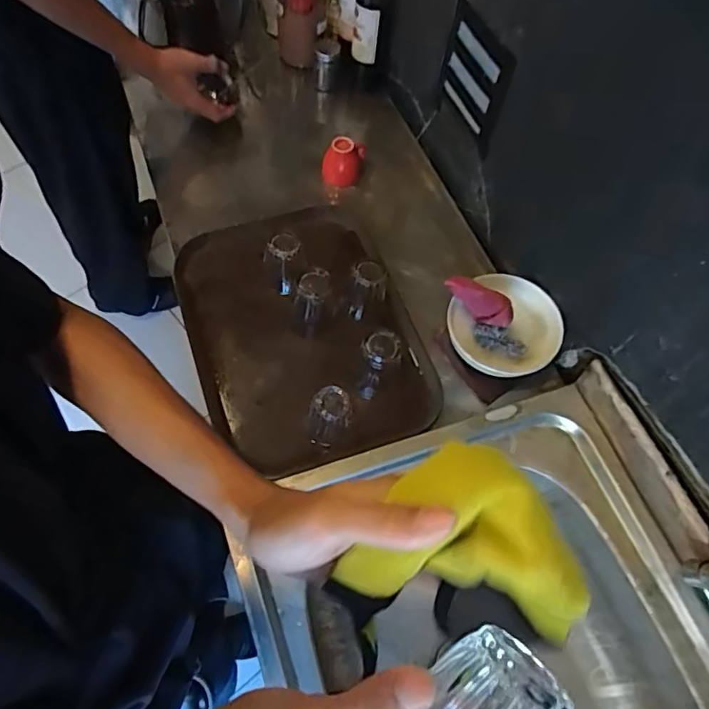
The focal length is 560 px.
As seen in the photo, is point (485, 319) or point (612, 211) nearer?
point (612, 211)

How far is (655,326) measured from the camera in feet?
2.02

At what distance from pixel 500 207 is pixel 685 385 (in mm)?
345

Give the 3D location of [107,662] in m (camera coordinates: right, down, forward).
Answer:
(-0.185, 0.230, 0.393)

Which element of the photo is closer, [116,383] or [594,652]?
[116,383]

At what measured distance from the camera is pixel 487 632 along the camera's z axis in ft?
0.76

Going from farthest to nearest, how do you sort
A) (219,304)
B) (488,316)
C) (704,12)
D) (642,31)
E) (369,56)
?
(369,56) → (219,304) → (488,316) → (642,31) → (704,12)

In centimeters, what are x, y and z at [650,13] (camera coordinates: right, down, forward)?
(26.1, -30.2, 52.6)

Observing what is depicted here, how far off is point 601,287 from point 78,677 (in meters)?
0.66

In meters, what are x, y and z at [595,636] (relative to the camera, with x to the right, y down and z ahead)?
(0.305, 0.362, 0.724)

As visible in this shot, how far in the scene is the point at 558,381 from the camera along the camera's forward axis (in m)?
0.79

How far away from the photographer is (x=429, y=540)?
0.22 meters

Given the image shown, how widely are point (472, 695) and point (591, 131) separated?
0.62m

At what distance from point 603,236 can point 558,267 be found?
7.9cm

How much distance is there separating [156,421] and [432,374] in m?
0.49

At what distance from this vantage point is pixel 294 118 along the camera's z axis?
1117 mm

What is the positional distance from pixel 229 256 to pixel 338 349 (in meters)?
0.23

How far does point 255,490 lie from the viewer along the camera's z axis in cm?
29.1

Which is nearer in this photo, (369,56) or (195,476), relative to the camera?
(195,476)

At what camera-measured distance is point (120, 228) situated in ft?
5.04

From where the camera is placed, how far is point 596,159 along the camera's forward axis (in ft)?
2.19

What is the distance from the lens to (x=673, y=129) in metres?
0.58

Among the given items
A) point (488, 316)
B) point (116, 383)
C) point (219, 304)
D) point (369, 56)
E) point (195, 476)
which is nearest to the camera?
point (195, 476)
